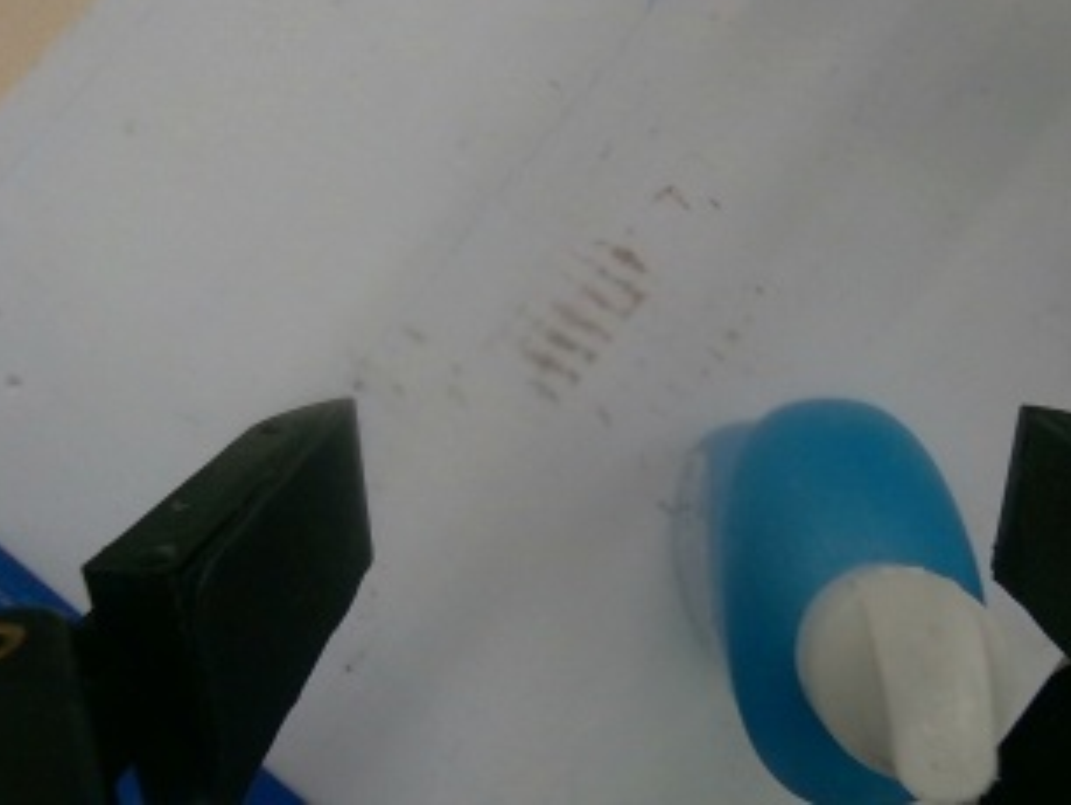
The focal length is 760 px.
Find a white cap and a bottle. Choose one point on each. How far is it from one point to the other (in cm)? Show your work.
White cap: at (897, 638), depth ≈ 11.8 cm
Bottle: at (827, 561), depth ≈ 13.8 cm
Gap across the image ≈ 0.9 cm
Depth gap = 13.8 - 11.8 = 2.0 cm
Straight-line distance = sqrt(gap across the image^2 + depth gap^2) = sqrt(0.9^2 + 2.0^2) = 2.2 cm
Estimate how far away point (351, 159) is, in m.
0.330
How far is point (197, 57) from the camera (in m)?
0.336
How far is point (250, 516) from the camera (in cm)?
7.2
